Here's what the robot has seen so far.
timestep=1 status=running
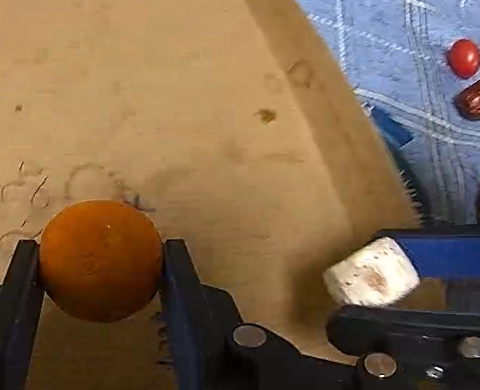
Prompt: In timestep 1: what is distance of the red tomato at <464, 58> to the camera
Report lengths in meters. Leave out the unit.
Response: 0.315

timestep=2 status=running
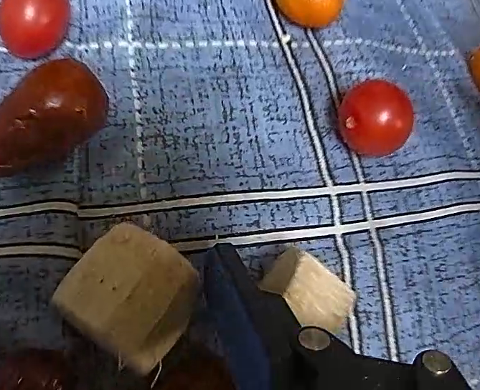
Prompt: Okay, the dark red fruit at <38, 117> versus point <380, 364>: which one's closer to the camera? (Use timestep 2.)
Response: point <380, 364>

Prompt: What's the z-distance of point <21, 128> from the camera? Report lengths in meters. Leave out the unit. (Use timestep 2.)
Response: 0.118

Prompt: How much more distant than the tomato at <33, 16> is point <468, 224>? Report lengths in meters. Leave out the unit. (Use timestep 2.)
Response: 0.043

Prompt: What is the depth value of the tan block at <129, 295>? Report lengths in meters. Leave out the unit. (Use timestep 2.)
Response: 0.104

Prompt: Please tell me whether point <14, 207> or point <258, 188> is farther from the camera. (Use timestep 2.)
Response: point <258, 188>

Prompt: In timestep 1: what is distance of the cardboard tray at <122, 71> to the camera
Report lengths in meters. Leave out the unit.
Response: 0.223

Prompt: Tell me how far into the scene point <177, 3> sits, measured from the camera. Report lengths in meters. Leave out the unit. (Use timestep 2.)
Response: 0.176

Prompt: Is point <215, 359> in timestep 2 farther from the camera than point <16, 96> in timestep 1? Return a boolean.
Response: false

